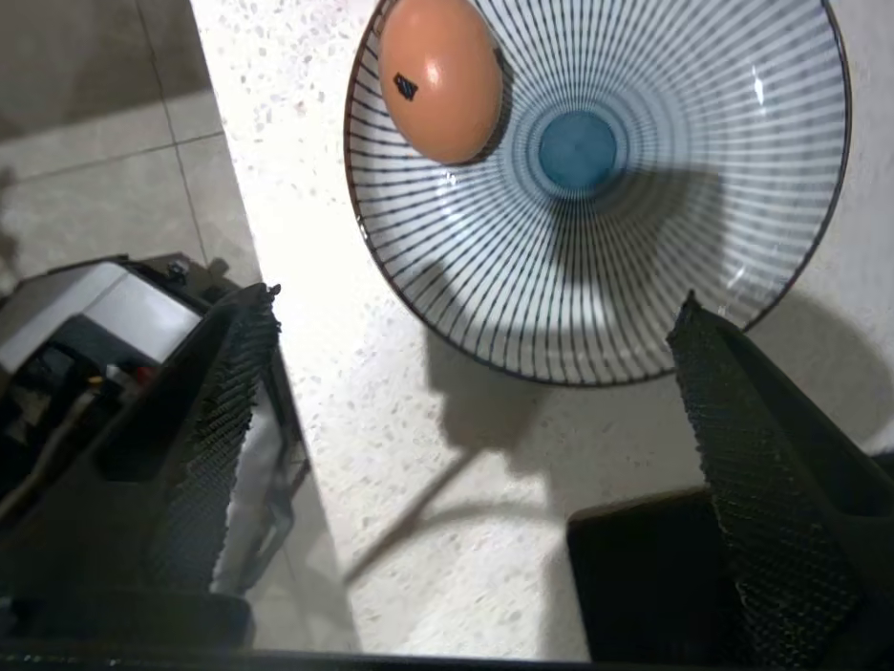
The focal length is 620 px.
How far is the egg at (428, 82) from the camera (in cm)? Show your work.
Physical size ≈ 4.0 cm
Edge pixels: (381, 82), (501, 82)
Size in pixels = 501 - 381 = 120 px
Depth = focal length · physical size / size in pixels = 620 · 4.0 / 120 = 20.7 cm
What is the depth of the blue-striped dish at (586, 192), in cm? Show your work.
Physical size ≈ 17.4 cm
Edge pixels: (351, 192), (839, 192)
Size in pixels = 839 - 351 = 488 px
Depth = focal length · physical size / size in pixels = 620 · 17.4 / 488 = 22.1 cm
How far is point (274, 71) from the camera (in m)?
0.250
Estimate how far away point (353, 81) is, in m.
0.226
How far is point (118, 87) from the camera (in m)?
1.041
